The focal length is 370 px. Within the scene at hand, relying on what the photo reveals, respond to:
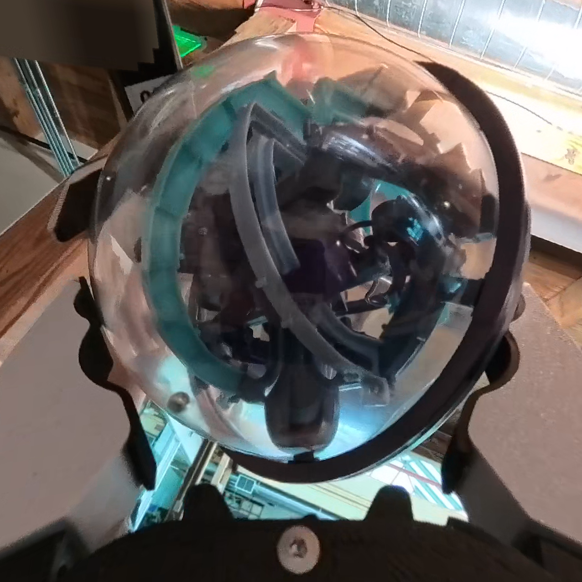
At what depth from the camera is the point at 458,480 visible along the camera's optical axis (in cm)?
7.0

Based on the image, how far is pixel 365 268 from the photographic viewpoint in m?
0.097

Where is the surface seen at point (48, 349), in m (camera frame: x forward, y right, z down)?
(0.089, -0.058, 0.014)

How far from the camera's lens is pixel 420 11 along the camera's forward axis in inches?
49.70

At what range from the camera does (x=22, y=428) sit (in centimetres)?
7.0

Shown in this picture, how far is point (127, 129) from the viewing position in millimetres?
121

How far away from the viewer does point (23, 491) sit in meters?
0.060

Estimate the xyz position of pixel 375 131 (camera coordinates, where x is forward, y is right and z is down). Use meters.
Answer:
(0.104, 0.024, -0.045)

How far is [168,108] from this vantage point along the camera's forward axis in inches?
4.53

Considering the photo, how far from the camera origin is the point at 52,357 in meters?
0.087

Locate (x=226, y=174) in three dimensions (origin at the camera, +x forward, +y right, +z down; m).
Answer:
(0.102, -0.018, -0.032)

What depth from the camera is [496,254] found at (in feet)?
0.297

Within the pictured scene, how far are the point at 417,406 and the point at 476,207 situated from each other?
0.177 ft

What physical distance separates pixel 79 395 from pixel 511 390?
9.1 centimetres
